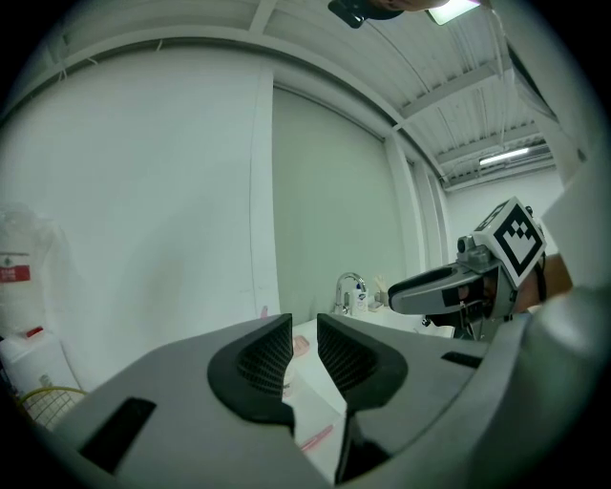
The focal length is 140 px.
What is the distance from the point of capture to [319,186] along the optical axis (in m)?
0.933

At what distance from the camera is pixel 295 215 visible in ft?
2.653

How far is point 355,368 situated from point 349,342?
15 millimetres

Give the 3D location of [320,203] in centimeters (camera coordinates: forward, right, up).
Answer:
(91.8, 9.8, 27.0)

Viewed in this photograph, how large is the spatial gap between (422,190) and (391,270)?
1.964 meters

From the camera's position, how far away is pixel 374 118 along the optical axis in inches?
51.89

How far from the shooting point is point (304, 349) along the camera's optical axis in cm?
45.6

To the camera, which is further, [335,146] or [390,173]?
[390,173]

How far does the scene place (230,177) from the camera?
1.667 feet

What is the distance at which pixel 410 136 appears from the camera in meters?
1.675

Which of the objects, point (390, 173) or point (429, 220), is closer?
point (390, 173)

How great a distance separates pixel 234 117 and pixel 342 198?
84.8cm

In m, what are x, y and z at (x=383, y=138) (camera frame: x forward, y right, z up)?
(1.635, 1.112, 1.531)

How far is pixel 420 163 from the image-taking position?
2116 millimetres

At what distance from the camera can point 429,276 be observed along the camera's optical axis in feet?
0.549

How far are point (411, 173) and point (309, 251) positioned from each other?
2.660 m
